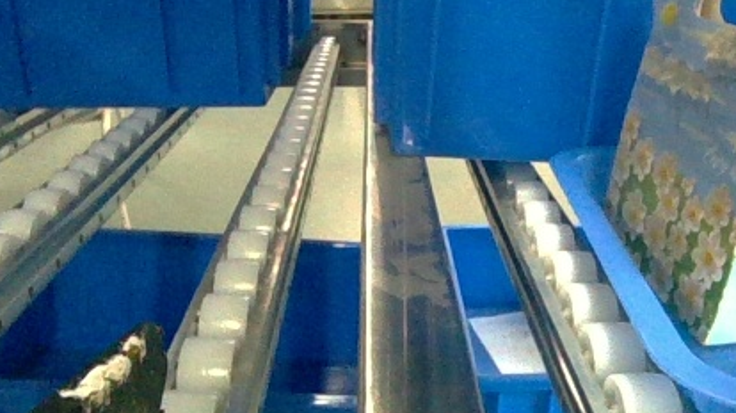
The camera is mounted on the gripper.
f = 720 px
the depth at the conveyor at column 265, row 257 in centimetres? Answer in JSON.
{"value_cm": 38.8}

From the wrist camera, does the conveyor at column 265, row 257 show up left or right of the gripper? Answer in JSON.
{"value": "left"}

